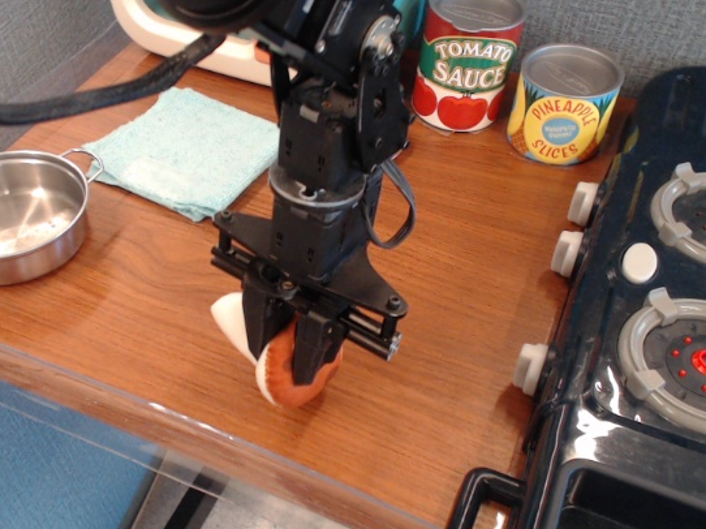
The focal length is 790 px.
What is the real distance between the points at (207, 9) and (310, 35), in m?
0.049
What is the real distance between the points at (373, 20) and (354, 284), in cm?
11.9
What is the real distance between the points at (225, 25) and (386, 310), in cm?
15.7
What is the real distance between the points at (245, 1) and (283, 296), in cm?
18.1
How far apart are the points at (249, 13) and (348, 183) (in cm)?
12.0
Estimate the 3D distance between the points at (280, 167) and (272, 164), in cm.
0.7
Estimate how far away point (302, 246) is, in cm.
33.4
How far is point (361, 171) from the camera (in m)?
0.311
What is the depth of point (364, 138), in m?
0.292
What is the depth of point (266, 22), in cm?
23.1
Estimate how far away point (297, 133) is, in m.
0.304
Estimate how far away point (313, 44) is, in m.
0.248
